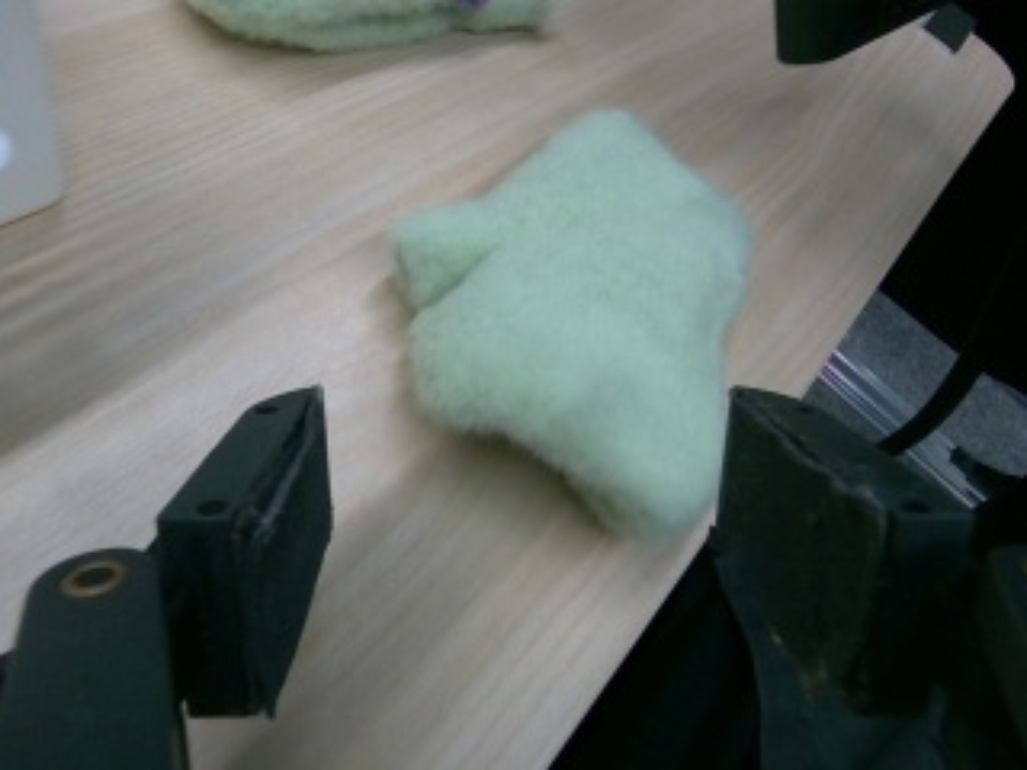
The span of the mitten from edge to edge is 76 millimeters.
